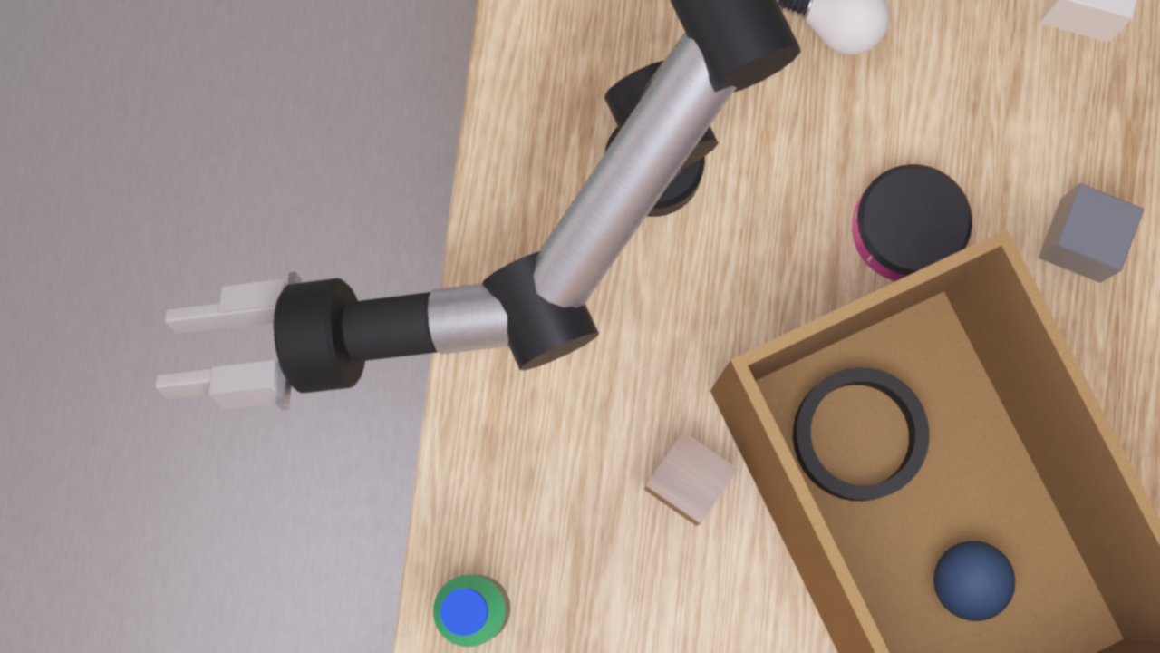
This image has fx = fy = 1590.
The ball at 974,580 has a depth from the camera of 110.4 cm.
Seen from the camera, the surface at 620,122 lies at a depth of 107.3 cm.
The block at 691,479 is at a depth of 112.7 cm.
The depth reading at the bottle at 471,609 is 102.2 cm.
